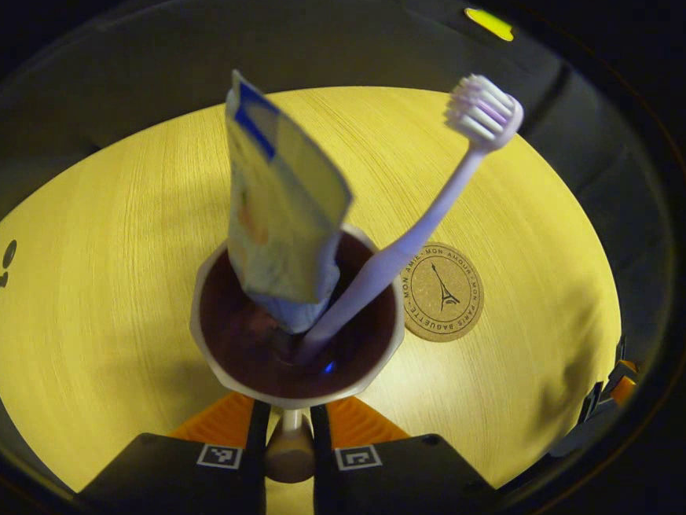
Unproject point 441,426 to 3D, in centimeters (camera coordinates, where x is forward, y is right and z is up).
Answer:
(14.9, 9.0, -14.9)

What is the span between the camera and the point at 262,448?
6.4 cm

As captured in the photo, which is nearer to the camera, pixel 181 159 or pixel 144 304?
pixel 144 304

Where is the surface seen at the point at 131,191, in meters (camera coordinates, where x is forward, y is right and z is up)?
(0.192, -0.221, 0.088)

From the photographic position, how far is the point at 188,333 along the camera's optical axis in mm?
149

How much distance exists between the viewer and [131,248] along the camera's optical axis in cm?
16.6

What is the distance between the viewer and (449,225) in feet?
0.75

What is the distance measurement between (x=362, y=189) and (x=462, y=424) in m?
0.26

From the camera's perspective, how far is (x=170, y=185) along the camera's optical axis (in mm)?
201

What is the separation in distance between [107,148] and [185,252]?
0.29 metres

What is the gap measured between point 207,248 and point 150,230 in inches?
2.65

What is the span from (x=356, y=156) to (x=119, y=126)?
1.041 ft

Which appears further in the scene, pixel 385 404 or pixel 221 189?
pixel 221 189

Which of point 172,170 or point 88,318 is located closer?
point 88,318

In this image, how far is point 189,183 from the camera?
205mm

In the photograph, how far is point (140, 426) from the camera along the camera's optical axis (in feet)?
0.34

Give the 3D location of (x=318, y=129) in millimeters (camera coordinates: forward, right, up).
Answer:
(264, -21, 174)

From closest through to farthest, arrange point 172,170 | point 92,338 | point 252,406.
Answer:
point 252,406, point 92,338, point 172,170

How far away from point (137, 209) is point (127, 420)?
0.746ft

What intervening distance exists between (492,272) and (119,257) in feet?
1.16

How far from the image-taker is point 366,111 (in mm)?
300

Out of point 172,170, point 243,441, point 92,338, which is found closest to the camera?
point 243,441

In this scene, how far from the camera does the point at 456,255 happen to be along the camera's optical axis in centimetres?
21.4
